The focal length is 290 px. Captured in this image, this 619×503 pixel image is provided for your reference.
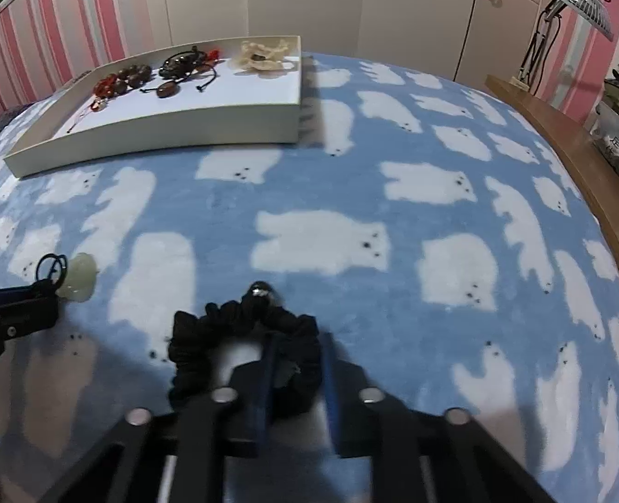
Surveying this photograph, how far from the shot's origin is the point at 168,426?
62mm

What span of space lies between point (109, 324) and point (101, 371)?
26mm

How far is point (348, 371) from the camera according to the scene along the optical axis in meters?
0.09

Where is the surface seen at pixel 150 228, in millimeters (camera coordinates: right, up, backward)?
(-97, 15, -155)

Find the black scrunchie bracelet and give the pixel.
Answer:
(245, 347)

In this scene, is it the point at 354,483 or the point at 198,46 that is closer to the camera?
the point at 354,483

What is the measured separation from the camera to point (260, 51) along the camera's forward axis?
288mm

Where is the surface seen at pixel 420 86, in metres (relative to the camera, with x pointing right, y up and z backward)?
(0.142, 0.209, -0.297)

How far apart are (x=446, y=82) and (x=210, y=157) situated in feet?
1.15

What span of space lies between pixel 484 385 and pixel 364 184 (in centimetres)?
14.1

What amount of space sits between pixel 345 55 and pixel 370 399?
3.765 ft

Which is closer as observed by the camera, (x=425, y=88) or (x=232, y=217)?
(x=232, y=217)

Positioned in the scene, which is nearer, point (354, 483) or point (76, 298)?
point (354, 483)

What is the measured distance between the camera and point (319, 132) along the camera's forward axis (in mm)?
215

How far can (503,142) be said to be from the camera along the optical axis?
0.24 meters

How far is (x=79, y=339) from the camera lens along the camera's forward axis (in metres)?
0.11

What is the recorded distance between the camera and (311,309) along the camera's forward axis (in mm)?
133

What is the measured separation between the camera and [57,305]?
116 millimetres
